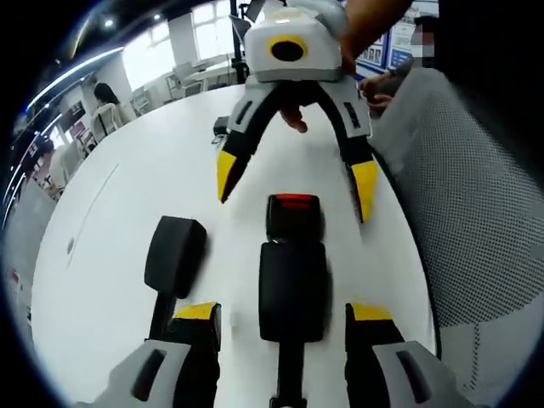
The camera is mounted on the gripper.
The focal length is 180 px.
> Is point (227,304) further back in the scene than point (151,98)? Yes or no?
No
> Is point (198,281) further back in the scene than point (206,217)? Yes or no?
No
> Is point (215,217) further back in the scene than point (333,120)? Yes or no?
Yes
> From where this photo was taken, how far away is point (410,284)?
13.3 centimeters
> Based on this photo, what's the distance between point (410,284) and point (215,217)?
21.7 centimeters
